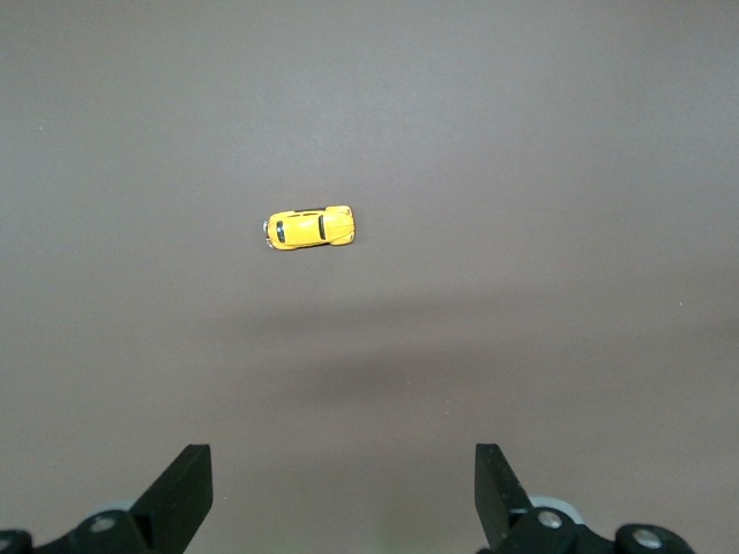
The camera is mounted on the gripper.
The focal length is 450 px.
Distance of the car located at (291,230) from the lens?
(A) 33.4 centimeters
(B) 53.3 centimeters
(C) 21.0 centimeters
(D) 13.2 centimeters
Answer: (B) 53.3 centimeters
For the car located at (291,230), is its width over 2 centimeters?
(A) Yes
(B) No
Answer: (A) Yes
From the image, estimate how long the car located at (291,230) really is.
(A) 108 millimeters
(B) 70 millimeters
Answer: (A) 108 millimeters
